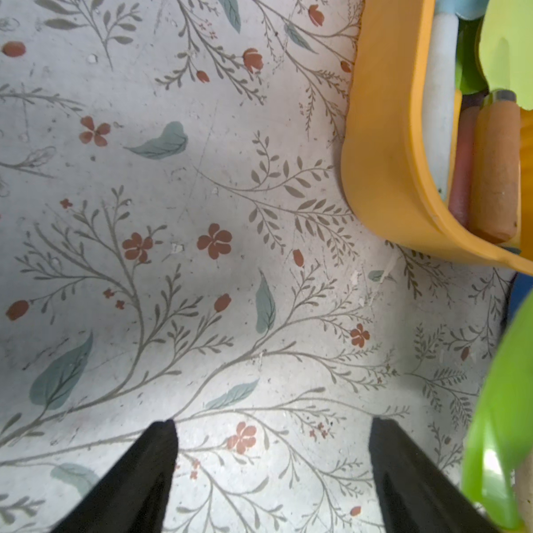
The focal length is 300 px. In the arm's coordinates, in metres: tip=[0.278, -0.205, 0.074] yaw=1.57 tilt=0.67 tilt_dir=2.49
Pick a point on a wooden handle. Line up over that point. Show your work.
Wooden handle: at (493, 213)
Spot straight below the gripper: (217, 380)
Error right in the image: about 0.140 m
Error up in the image: about 0.080 m
Image right, in the arm's axes = (cos(yaw), sin(yaw)) = (cos(1.57), sin(1.57)) = (0.001, 1.000)
Image up, in the arm's axes = (-sin(yaw), cos(yaw)) = (-1.000, 0.001)
Move = error right * image right + error up * image up = 0.140 * (0.001, 1.000) + 0.080 * (-1.000, 0.001) = (-0.080, 0.140) m
Goal = tip + move = (0.278, -0.205) + (-0.080, 0.140) = (0.198, -0.065) m
Length of the move = sqrt((-0.080)^2 + 0.140^2) = 0.161 m
Lined up before the move (within 0.02 m)? 0.161 >= 0.02, so no
